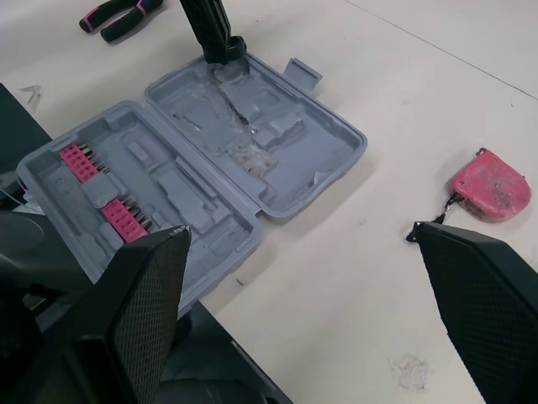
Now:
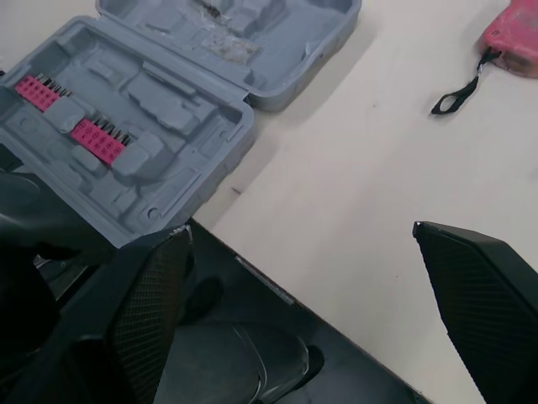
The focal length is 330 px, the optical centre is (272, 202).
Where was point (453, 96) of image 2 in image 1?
hidden
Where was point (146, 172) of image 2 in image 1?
hidden
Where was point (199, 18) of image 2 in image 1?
[230, 121]
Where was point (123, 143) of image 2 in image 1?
[146, 229]
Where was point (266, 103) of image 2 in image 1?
[274, 219]
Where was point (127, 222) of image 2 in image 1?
hidden
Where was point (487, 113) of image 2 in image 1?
hidden
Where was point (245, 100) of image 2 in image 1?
[256, 215]
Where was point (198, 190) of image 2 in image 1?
[205, 290]
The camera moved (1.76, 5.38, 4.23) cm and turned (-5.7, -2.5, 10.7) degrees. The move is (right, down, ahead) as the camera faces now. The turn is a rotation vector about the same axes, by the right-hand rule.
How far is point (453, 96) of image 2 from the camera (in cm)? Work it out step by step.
Same point in image 1: hidden, so can't triangulate
Depth ≈ 22.1 cm
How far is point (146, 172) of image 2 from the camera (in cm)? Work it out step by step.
Same point in image 1: hidden, so can't triangulate
Depth ≈ 21.7 cm
